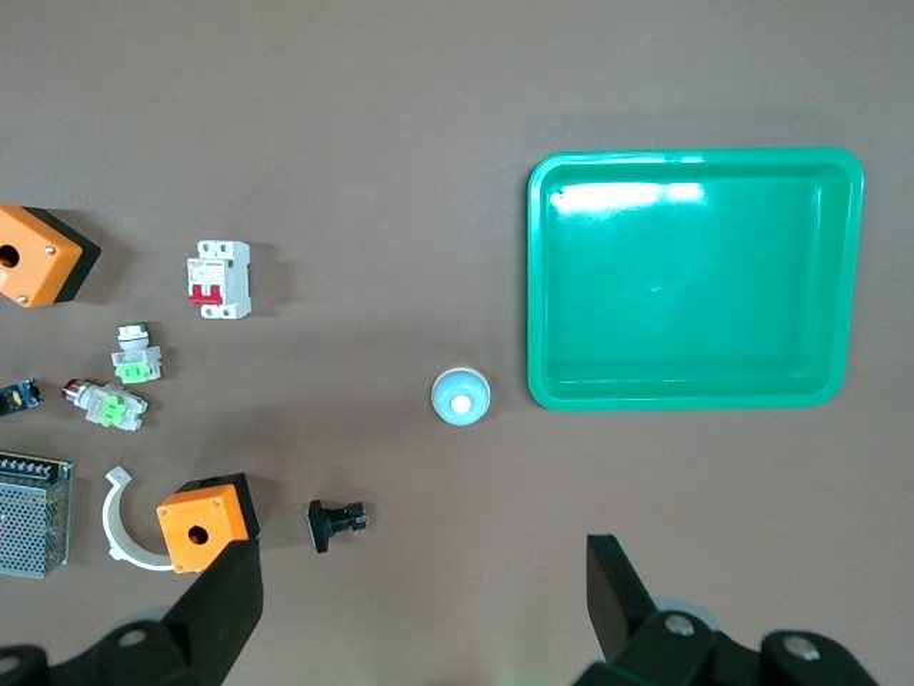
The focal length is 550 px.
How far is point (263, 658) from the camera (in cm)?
68.0
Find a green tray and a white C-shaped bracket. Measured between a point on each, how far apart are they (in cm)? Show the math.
Green tray: at (690, 272), depth ≈ 59.1 cm
White C-shaped bracket: at (124, 549), depth ≈ 63.6 cm
Gap across the image ≈ 71.0 cm
Depth gap = 63.6 - 59.1 = 4.5 cm
Total distance = √(gap across the image² + depth gap²) = √(71.0² + 4.5²) = 71.1 cm
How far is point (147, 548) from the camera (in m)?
0.657
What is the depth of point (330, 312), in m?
0.605
